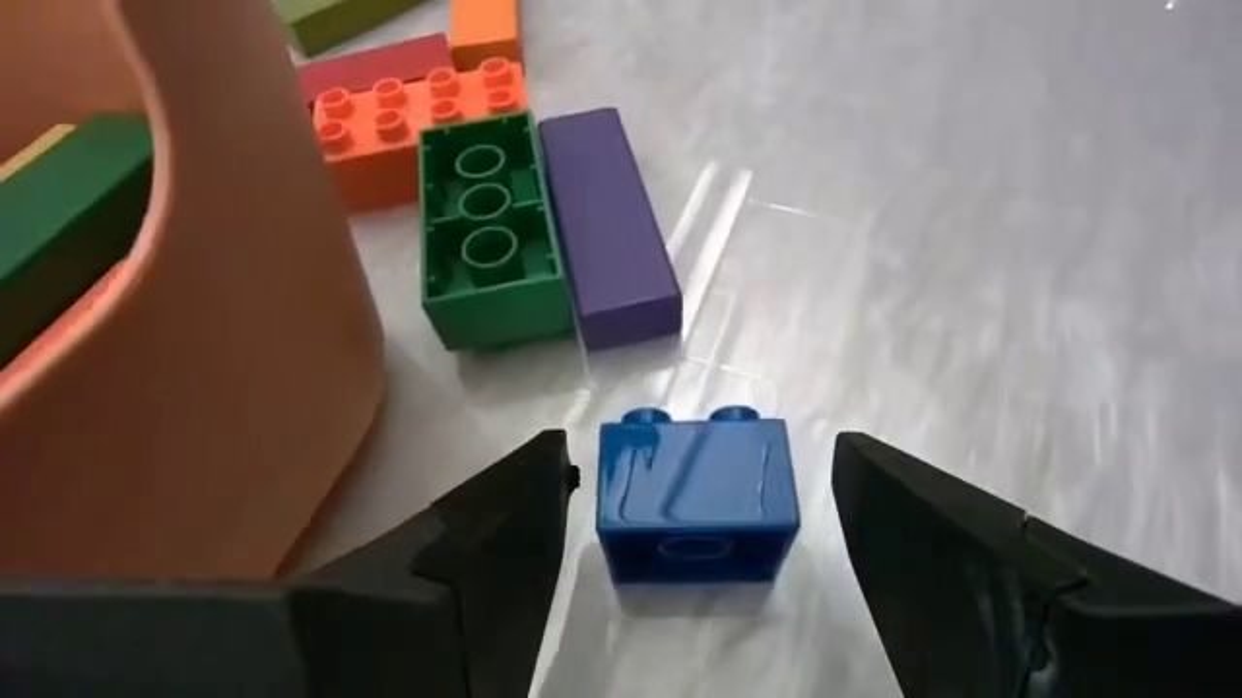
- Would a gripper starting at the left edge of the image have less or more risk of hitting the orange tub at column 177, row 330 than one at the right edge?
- more
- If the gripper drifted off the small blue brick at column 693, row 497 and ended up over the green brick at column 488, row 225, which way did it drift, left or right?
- left
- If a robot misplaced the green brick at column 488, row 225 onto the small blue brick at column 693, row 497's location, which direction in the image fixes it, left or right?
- left
